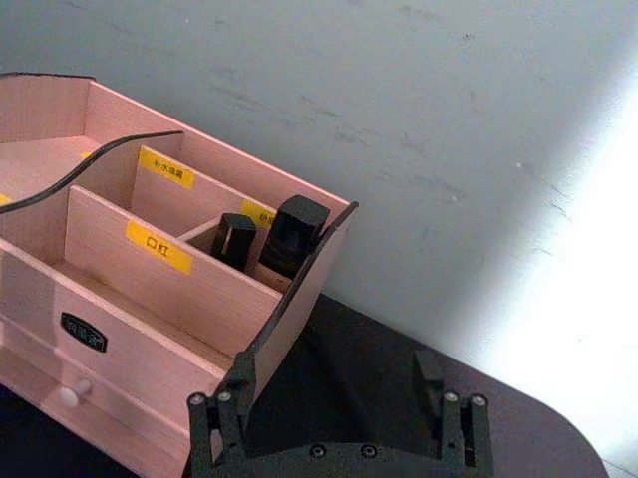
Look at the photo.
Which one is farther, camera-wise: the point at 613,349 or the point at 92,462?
point at 613,349
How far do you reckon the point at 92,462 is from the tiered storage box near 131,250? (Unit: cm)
12.2
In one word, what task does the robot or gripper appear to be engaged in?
Organizing
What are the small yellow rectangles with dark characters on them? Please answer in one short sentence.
They are labels marking the compartments.
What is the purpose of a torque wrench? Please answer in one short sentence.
A torque wrench is used to tighten a fastener to a specified torque.
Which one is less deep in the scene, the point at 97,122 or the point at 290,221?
point at 290,221
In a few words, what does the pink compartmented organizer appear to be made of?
Wood or wood-effect board
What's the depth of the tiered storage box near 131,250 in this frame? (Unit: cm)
25.1
